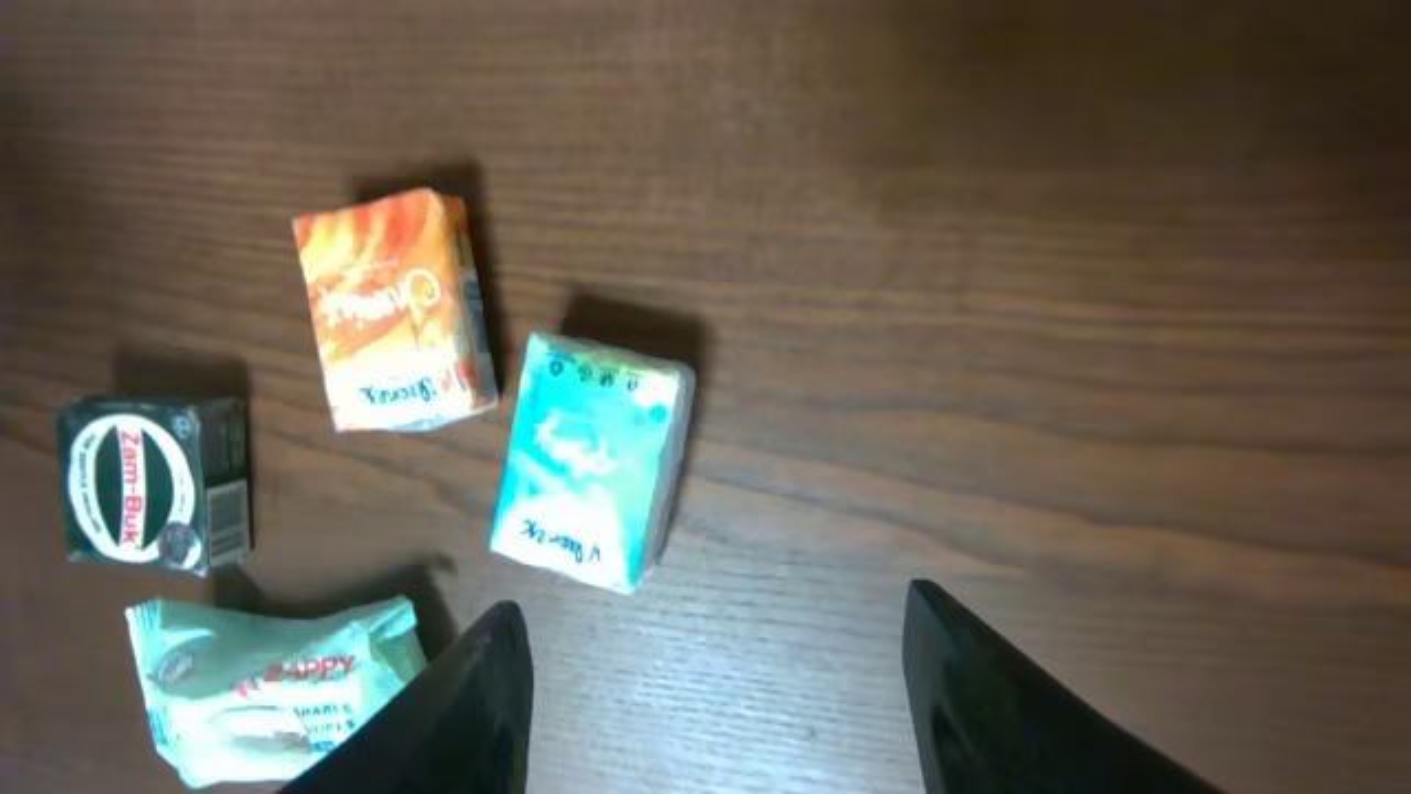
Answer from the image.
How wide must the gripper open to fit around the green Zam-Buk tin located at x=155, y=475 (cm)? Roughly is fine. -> Somewhere near 7 cm.
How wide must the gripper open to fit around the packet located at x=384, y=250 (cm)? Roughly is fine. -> Somewhere near 5 cm.
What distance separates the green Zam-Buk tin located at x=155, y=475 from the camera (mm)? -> 261 mm, roughly.
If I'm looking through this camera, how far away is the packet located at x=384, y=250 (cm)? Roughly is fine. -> It's roughly 23 cm from the lens.
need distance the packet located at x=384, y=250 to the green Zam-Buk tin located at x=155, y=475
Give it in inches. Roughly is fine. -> Around 5 in, point to point.
